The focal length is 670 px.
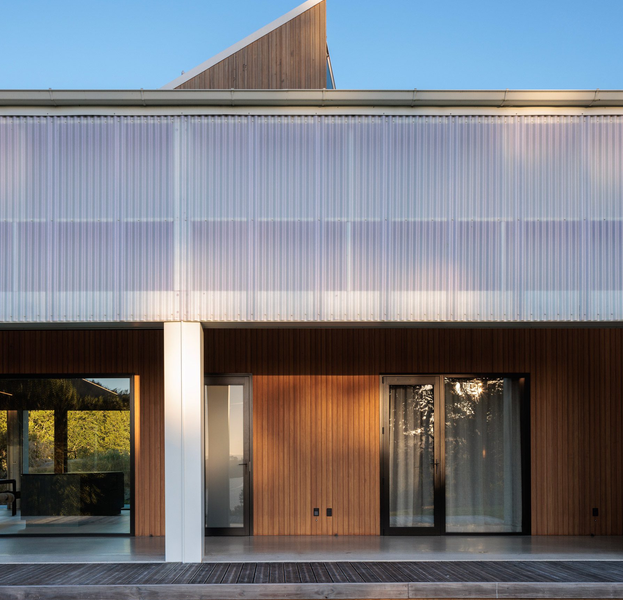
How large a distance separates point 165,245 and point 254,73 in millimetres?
3889

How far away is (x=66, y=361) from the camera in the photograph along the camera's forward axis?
28.3ft

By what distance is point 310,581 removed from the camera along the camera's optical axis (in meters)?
5.64

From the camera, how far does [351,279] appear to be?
266 inches

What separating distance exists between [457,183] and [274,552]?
4.34 meters

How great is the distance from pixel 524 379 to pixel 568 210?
2.71 metres

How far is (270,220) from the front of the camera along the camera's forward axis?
6775 millimetres

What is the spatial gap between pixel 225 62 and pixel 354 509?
6.34m

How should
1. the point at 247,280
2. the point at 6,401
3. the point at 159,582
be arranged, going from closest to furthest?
the point at 159,582 → the point at 247,280 → the point at 6,401

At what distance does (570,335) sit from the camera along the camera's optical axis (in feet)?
29.3

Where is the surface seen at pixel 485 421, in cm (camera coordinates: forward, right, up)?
(872, 226, -159)

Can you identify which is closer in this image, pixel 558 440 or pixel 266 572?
pixel 266 572

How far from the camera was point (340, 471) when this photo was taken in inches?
336

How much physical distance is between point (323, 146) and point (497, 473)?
4.77 m

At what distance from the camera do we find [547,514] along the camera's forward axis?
28.1 feet

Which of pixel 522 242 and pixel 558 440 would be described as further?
pixel 558 440

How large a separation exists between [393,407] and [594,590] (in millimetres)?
3489

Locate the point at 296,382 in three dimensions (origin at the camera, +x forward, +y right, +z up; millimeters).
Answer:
(8687, -205, -1088)

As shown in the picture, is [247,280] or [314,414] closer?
[247,280]

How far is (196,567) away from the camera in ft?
20.3

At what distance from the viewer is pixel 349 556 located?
22.6 ft

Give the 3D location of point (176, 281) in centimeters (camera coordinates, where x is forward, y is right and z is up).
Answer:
(661, -135, 19)

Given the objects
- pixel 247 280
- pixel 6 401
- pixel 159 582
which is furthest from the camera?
pixel 6 401
